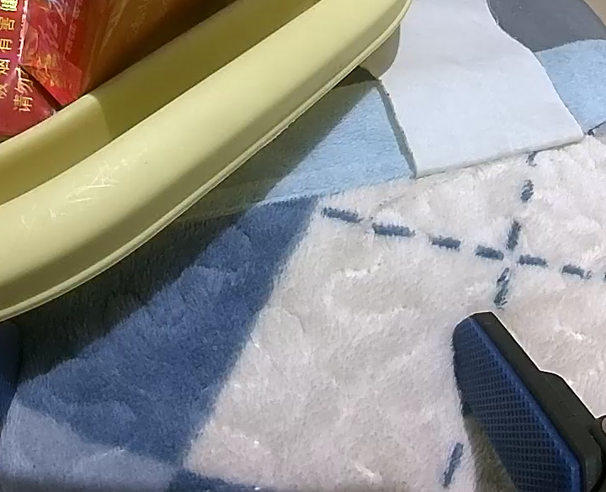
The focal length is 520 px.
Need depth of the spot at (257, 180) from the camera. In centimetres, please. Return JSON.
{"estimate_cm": 14.8}

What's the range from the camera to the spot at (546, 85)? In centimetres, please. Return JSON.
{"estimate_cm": 18.3}

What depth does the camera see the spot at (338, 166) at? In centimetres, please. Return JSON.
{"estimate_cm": 15.4}

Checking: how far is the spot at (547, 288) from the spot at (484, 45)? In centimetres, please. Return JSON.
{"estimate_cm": 10.4}

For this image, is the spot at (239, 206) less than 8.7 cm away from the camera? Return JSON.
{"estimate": false}

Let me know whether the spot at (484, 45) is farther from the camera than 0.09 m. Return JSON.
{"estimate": true}

